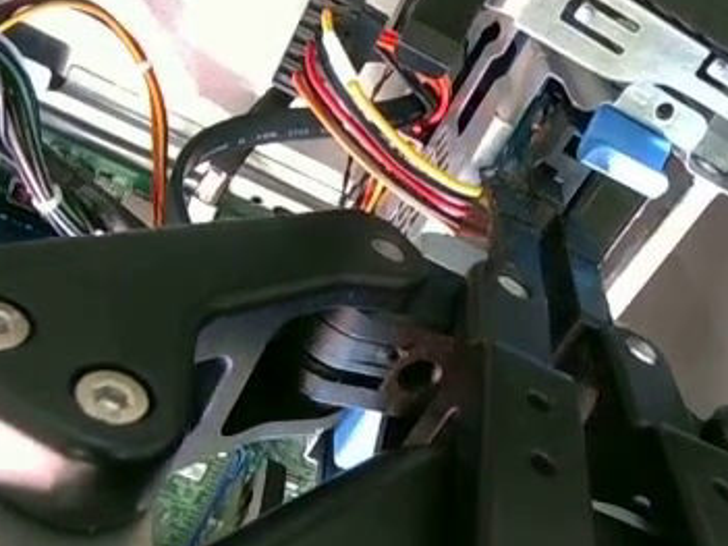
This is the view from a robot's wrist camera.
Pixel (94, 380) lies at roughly 0.08 metres from the camera.
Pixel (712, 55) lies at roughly 0.12 metres from the camera.
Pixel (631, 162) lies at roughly 0.14 metres from the camera.
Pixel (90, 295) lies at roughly 0.08 metres from the camera.
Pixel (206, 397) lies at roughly 0.10 metres from the camera.
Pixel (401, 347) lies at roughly 0.11 metres from the camera.
